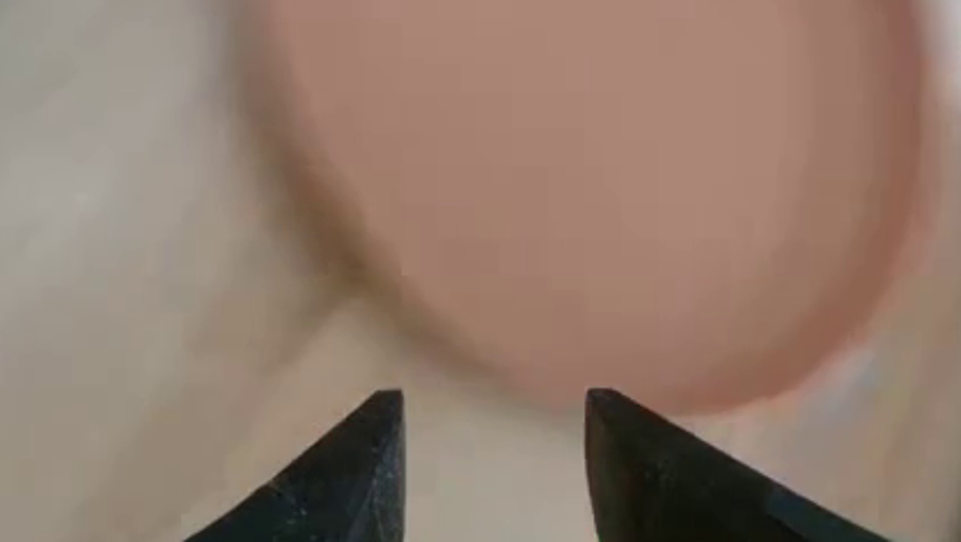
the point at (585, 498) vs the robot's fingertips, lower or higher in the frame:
Lower.
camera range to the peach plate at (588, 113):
16.7cm.
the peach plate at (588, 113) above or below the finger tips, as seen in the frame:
Above.
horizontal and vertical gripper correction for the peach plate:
Right by 2.4cm; up by 3.4cm.
